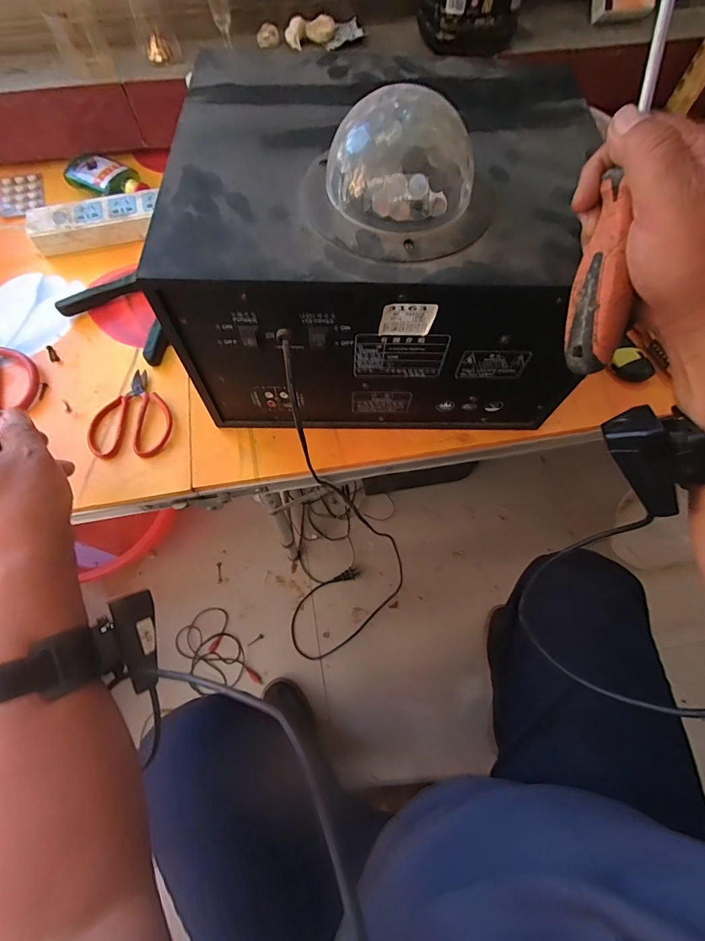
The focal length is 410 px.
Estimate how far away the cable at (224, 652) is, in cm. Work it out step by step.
Edges: (198, 612), (236, 687)
Real span ≈ 17.0 cm
Apparent span = √((236 - 198)² + (687 - 612)²) = 84 px
Depth = focal length · real span / apparent span = 410 · 17.0 / 84 = 83.0 cm
